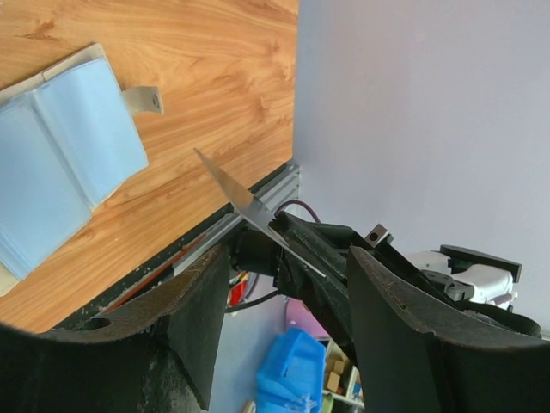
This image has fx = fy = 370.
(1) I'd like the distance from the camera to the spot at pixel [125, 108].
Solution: It's 30.0 cm away.
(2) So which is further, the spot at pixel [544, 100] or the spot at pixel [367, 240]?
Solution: The spot at pixel [544, 100].
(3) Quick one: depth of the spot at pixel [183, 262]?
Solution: It's 44.3 cm away.
